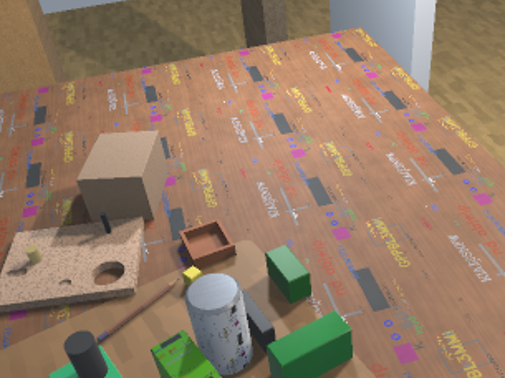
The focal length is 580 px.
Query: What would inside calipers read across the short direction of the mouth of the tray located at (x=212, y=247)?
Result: 5 centimeters
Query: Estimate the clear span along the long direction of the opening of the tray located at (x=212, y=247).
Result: 6 centimeters
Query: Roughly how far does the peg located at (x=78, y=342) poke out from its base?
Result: 5 centimeters
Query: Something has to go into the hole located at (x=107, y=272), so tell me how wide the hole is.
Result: 5 centimeters
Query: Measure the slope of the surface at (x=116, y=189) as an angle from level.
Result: 90 degrees
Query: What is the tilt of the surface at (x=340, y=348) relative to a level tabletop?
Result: 90 degrees
